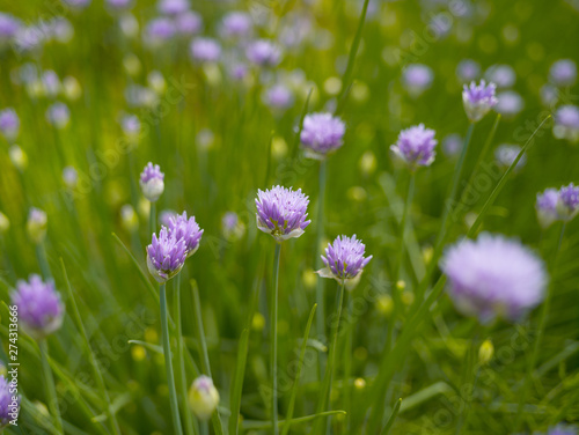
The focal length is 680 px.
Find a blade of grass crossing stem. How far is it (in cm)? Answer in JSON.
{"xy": [504, 181], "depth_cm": 29.1}
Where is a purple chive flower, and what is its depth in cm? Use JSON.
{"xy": [493, 278], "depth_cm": 21.2}
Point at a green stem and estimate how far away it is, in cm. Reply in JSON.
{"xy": [320, 262], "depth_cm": 39.4}
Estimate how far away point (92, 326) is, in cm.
42.7
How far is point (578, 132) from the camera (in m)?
0.47
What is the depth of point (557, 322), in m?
0.48
